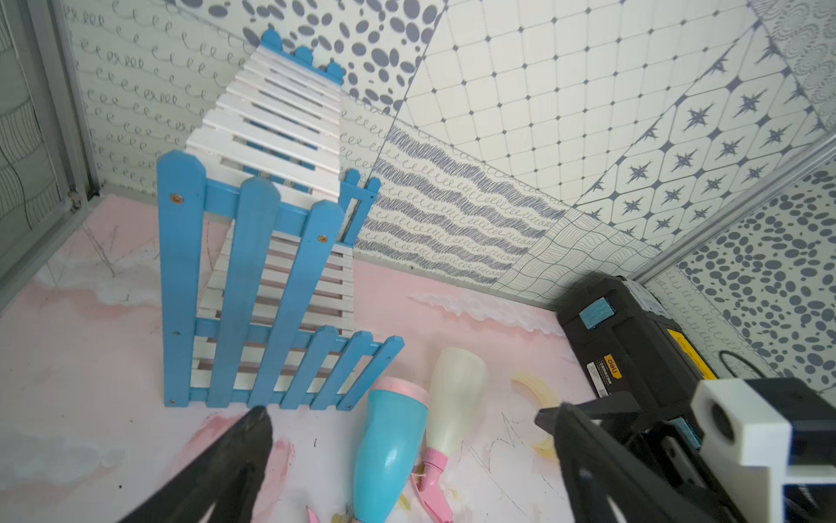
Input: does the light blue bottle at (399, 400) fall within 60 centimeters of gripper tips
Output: yes
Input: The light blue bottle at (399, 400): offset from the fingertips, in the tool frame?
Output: left 1.6 centimeters, then down 21.5 centimeters, then forward 17.7 centimeters
